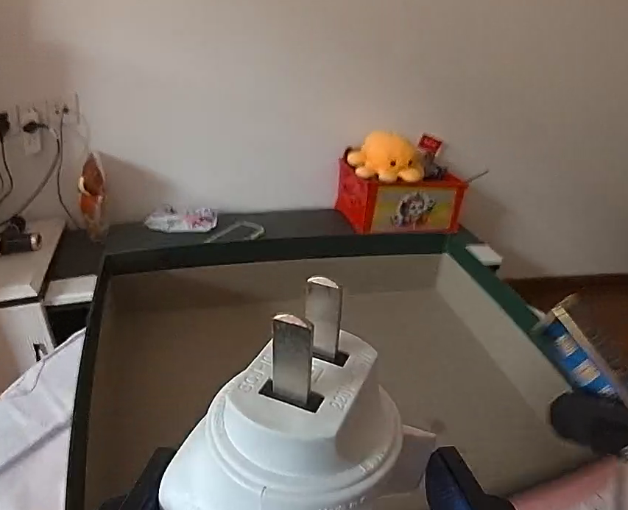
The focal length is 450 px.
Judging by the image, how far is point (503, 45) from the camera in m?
1.29

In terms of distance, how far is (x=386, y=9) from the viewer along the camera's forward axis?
115.8cm

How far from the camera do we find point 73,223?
1.15 metres

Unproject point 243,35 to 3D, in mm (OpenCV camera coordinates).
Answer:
(-177, -585, 1087)

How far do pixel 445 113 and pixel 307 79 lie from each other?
1.505 ft

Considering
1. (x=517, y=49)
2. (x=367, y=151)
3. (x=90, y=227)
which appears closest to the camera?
(x=90, y=227)

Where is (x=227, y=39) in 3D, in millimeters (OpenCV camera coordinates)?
(-217, -572, 1079)

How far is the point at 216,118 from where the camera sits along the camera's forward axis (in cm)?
116.9

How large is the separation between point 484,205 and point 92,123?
130.0cm

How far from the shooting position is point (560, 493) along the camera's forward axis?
0.18m

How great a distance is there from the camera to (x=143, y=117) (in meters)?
1.10

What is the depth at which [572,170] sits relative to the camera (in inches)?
63.33

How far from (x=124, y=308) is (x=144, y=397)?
8.6cm

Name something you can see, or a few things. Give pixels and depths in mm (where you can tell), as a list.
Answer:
- dark-rimmed tray [85, 369]
- white plug adapter [291, 464]: 84 mm

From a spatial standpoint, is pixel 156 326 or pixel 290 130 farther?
pixel 290 130

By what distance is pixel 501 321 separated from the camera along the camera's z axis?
11.51 inches

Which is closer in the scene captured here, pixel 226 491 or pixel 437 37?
pixel 226 491

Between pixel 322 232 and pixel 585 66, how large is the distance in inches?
48.79
